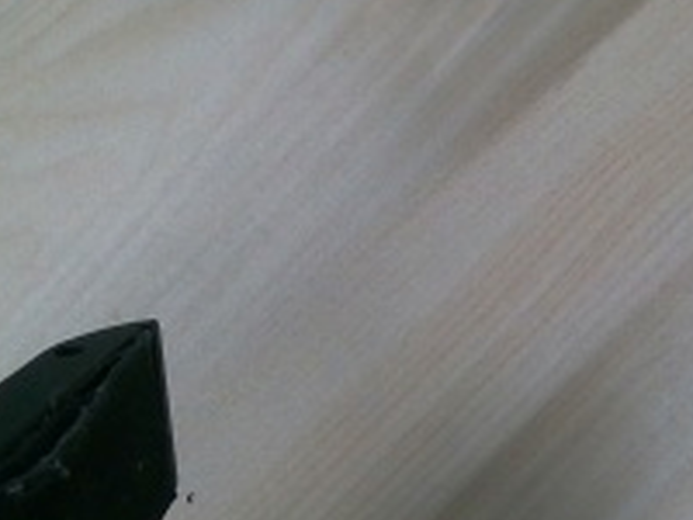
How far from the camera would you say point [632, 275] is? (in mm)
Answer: Estimated at 147 mm.
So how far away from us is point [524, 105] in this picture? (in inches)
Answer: The depth is 6.2 in.
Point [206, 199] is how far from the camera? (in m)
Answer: 0.162 m from the camera.
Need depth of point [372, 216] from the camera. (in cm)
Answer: Its depth is about 15.7 cm.
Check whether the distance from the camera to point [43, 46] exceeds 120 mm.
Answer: Yes
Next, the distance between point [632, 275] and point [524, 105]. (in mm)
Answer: Somewhere around 42 mm.
